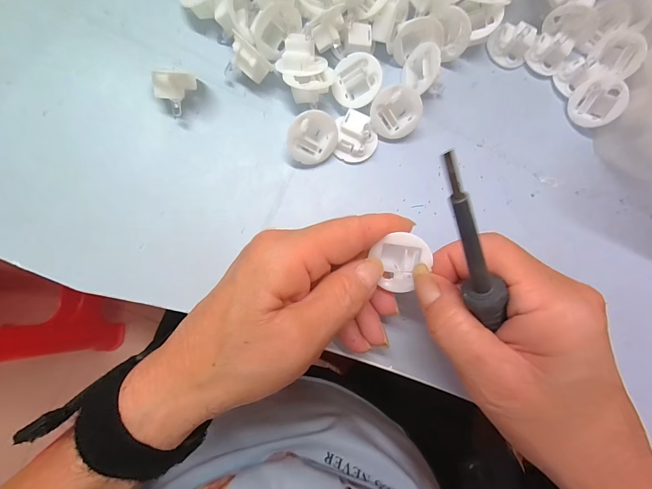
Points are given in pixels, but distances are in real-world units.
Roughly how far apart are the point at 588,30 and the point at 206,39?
0.869 ft

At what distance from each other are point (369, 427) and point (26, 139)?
0.319m

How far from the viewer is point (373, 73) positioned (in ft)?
0.665

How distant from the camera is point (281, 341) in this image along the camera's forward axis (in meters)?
0.126

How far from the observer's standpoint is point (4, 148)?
7.40 inches

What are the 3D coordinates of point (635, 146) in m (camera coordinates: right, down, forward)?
(0.224, -0.071, 0.235)

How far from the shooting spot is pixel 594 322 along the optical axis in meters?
0.121

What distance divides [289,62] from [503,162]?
0.163 meters

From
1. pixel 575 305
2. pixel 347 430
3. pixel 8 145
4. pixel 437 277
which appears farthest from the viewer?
pixel 347 430

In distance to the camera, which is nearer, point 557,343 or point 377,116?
point 557,343

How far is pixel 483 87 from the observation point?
0.236 metres

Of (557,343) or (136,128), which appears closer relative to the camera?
(557,343)

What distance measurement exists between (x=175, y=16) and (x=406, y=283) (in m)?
0.222

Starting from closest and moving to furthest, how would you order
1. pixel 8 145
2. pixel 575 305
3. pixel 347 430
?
pixel 575 305 < pixel 8 145 < pixel 347 430

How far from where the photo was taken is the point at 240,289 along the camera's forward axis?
0.133m

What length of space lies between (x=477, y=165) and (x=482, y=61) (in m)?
0.080

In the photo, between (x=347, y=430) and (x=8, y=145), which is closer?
(x=8, y=145)

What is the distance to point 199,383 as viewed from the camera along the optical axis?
12.8 centimetres

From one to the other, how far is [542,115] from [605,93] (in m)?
0.040

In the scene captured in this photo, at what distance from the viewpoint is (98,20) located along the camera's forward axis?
0.663ft

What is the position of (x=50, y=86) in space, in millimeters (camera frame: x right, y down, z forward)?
(-163, -94, 192)

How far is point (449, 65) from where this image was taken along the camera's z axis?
234mm

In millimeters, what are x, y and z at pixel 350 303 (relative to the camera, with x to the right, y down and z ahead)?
(11, 27, 145)
